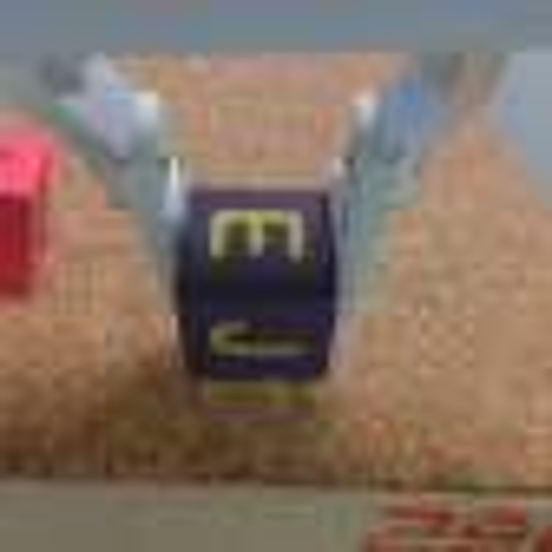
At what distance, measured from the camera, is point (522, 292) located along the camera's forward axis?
27.7 centimetres

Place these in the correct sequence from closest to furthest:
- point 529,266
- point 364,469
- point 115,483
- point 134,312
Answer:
point 115,483 < point 364,469 < point 134,312 < point 529,266

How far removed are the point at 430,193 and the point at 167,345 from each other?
16.5cm

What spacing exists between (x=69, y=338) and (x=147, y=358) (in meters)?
0.02

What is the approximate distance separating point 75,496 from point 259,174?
0.544 ft

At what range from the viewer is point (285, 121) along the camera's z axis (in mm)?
344

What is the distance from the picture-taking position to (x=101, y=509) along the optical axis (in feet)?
0.58

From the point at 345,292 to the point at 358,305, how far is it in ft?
0.12

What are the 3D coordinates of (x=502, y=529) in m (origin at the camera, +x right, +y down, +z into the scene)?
(0.066, 0.076, 0.209)

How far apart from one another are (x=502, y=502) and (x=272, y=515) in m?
0.07

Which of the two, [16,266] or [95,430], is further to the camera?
[16,266]

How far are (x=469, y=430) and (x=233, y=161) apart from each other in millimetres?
154

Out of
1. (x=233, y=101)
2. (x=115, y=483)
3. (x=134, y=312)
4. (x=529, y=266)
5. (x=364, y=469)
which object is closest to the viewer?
(x=115, y=483)

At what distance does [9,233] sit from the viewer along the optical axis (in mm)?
194

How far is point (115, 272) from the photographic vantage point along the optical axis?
0.23 meters

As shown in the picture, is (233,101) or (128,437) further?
(233,101)

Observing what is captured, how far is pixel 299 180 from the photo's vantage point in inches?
11.90

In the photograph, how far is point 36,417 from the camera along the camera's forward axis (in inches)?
6.98

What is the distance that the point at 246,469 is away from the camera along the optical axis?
0.18m

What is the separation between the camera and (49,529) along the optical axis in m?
0.18

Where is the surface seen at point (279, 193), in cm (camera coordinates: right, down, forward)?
(-0.1, -2.7, 22.1)

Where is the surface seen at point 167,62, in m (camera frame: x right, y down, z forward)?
(-0.060, -0.112, 0.362)

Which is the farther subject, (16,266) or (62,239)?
(62,239)
